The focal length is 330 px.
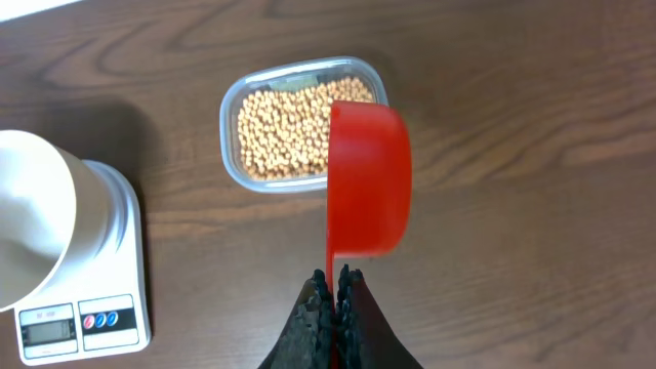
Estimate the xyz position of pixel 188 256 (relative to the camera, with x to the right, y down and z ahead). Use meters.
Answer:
(-0.156, 0.084, 0.378)

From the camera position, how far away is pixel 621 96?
0.347 meters

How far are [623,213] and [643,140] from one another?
7.9 cm

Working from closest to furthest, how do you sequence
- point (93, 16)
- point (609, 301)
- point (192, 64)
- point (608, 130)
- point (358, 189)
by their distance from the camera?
point (358, 189)
point (609, 301)
point (608, 130)
point (192, 64)
point (93, 16)

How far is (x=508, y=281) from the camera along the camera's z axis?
12.99 inches

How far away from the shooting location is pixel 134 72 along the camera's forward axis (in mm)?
428

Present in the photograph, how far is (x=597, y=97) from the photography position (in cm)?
35.0

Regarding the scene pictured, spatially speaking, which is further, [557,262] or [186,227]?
[186,227]

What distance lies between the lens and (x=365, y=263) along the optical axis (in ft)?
1.150

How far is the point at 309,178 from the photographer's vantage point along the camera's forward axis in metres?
0.298

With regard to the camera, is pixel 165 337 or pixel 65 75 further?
pixel 65 75

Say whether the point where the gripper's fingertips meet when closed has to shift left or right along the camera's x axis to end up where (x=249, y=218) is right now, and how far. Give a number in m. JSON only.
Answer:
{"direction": "left", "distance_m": 0.085}

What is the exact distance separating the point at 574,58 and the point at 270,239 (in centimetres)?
38.8

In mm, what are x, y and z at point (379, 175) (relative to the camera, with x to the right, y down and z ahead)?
(16, -2, 95)

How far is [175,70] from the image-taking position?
420mm

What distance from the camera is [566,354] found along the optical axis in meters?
0.313

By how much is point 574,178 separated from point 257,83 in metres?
0.336

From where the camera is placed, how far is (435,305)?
33.5 cm

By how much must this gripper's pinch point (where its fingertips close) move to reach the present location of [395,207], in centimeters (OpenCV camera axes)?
(2.1, -2.8, 0.2)

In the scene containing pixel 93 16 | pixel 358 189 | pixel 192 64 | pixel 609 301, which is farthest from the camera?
pixel 93 16

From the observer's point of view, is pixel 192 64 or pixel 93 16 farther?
pixel 93 16

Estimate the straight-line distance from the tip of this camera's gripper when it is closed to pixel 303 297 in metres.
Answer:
0.011

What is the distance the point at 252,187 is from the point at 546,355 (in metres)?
0.322

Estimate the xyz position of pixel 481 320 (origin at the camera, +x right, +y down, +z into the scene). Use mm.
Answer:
(155, 136, 327)

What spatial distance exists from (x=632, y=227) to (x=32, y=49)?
0.754 metres

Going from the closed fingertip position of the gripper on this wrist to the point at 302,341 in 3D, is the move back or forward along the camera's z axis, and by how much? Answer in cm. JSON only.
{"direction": "back", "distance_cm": 2.9}

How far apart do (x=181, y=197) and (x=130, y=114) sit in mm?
133
